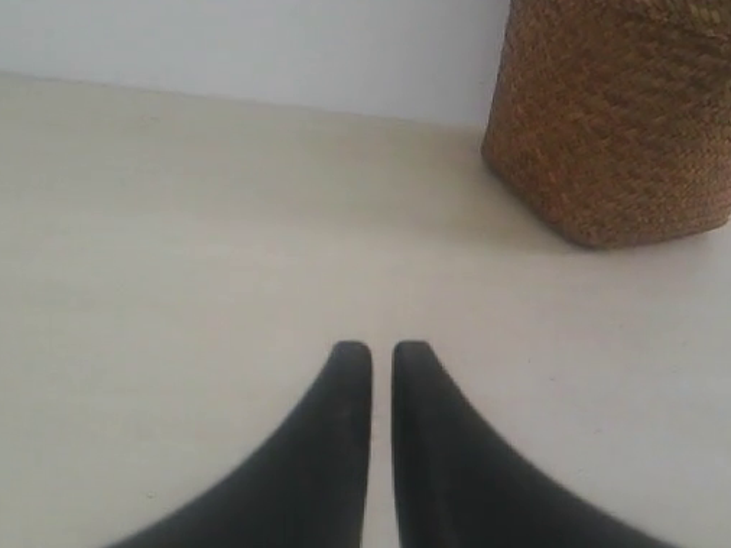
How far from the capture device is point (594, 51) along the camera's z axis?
0.454 meters

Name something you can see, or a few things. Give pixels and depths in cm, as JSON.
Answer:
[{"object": "wicker basket", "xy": [645, 77], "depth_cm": 44.6}]

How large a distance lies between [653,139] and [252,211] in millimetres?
280

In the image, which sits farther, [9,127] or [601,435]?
[9,127]

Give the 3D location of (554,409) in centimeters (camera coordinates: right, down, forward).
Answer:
(10.2, 7.3, 38.7)

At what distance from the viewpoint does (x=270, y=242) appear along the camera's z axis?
1.561ft

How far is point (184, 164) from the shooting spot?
54.3 centimetres

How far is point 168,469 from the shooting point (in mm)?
327

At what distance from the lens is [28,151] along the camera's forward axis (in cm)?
52.5

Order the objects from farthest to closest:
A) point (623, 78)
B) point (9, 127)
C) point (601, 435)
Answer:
point (9, 127) → point (623, 78) → point (601, 435)

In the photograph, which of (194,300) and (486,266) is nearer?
(194,300)

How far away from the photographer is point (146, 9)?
59.1 centimetres

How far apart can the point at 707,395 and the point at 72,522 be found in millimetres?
336

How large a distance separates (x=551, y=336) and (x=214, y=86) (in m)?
0.381

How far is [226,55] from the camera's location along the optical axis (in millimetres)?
620

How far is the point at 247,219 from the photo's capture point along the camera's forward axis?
494mm

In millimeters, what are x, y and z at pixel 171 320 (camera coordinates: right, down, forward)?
(-108, 25, 403)

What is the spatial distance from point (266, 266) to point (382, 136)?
0.226 m
